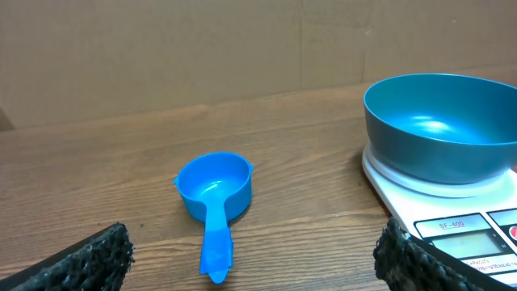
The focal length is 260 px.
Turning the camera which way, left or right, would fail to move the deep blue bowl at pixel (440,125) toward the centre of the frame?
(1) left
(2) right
1

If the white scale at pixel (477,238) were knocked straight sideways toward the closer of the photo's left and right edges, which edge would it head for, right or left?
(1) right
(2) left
1

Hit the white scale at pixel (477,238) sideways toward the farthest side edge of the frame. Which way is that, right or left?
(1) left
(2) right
1

